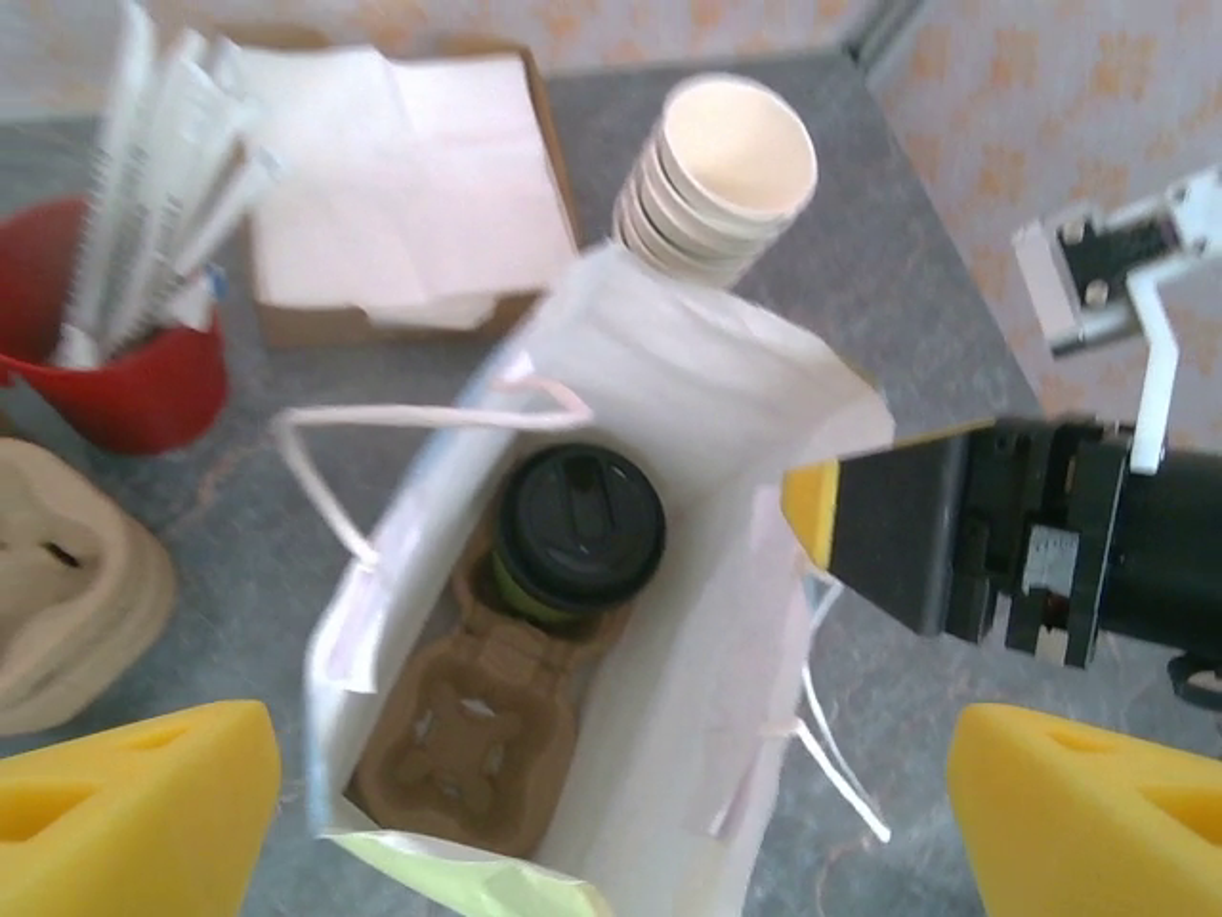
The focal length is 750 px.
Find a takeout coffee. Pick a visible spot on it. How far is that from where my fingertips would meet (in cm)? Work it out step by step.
Where the fingertips would meet: pixel (611, 738), depth ≈ 9.4 cm
Takeout coffee: pixel (579, 532), depth ≈ 36.6 cm
Ahead = object depth - fingertip depth = 36.6 - 9.4 = 27.2 cm
Right of the fingertips ≈ -1.2 cm
Down from the fingertips ≈ 0.0 cm
Straight-line distance = sqrt(ahead^2 + right^2 + down^2) = sqrt(27.2^2 + (-1.2)^2 + 0.0^2) = 27.2 cm
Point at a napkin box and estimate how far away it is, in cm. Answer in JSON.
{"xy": [411, 172], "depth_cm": 50.4}
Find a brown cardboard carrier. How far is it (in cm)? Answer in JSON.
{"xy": [449, 746], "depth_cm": 42.7}
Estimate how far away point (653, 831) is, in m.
0.28
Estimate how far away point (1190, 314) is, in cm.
58.2
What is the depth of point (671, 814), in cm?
27.9
